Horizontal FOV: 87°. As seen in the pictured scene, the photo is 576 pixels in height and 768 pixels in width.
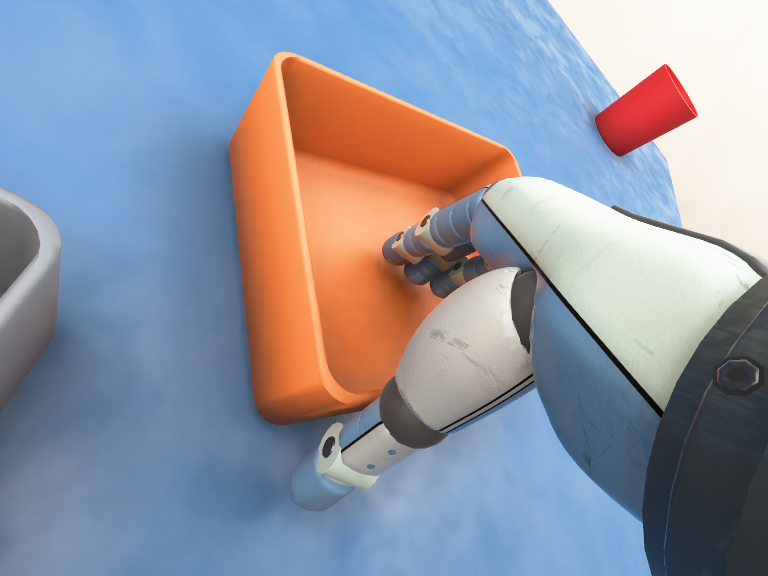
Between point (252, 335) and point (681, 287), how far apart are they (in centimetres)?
11.9

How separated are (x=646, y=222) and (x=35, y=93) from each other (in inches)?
7.05

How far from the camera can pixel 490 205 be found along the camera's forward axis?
0.10m

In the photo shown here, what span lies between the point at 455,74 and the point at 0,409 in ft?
1.13

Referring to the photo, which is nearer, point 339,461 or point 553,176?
point 339,461

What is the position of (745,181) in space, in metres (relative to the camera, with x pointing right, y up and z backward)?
(1.485, 0.438, -1.662)

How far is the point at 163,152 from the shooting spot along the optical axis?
0.496 feet

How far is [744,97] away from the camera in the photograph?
4.799 ft

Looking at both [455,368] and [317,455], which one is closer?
[455,368]

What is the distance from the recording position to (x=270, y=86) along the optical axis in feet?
0.43

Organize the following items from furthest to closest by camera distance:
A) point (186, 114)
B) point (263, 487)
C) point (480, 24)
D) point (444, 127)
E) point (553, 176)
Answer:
point (480, 24) > point (553, 176) > point (444, 127) > point (186, 114) > point (263, 487)

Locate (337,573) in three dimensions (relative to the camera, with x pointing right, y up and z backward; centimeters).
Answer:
(-1.5, -9.4, -13.4)

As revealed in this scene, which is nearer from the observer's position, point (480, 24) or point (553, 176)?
point (553, 176)

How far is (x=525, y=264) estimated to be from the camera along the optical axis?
0.264 feet

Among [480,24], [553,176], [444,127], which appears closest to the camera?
[444,127]

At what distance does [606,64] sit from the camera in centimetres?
152.1

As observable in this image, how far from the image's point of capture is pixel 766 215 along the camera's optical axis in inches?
68.19

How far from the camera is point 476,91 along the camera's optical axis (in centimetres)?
34.4

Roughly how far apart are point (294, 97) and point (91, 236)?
3.37 inches

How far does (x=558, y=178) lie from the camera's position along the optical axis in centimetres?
38.6

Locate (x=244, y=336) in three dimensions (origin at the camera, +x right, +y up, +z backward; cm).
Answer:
(-5.0, -1.7, -14.4)

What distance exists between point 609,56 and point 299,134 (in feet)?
5.82

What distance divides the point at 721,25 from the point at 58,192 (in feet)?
6.30
